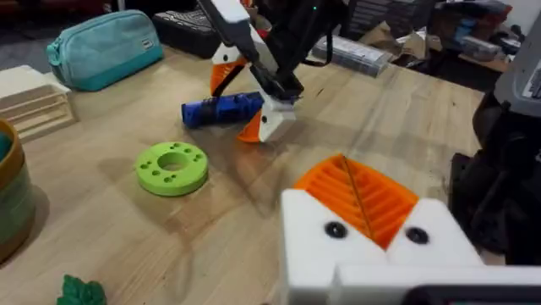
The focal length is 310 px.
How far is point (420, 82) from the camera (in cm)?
79.7
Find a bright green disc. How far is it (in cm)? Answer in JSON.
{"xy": [172, 164], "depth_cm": 40.9}
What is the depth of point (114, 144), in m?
0.432
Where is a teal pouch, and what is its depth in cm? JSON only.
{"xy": [104, 49], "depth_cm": 53.7}
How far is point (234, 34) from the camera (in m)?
0.302
